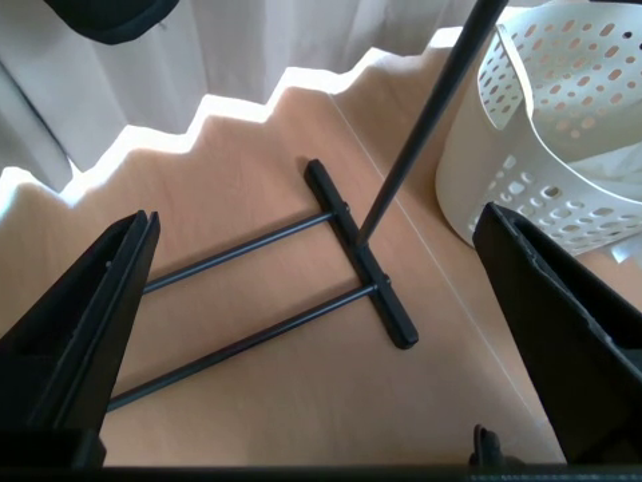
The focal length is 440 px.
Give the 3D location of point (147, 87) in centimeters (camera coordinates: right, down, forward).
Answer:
(-31.2, -27.5, 76.2)

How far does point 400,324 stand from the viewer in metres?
0.783

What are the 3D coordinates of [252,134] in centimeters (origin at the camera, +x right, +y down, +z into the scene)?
(-15.4, -23.2, 95.2)

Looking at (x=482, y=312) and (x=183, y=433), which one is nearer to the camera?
(x=183, y=433)

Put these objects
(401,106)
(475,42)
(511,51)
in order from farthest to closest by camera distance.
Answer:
(401,106) → (511,51) → (475,42)

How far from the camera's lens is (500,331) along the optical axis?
32.74 inches

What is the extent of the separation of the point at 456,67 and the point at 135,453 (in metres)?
0.707

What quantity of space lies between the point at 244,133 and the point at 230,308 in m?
0.394

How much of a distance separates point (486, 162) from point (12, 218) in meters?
0.858

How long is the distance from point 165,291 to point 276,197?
287 mm

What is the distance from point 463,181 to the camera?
776mm

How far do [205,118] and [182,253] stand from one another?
0.323 m

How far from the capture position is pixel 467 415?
763 millimetres

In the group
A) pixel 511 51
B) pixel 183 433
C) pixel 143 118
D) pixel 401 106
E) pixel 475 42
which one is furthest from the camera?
pixel 401 106

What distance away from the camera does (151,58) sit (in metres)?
0.703

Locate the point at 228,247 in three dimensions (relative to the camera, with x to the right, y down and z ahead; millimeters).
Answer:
(-182, 12, 838)

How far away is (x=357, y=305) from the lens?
81.9 cm

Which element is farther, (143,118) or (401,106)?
(401,106)

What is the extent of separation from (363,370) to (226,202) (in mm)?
414

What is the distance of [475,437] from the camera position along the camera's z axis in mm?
744

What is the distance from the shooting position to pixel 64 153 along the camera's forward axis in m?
0.747

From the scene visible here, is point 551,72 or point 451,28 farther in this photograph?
point 451,28

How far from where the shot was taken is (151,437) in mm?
690
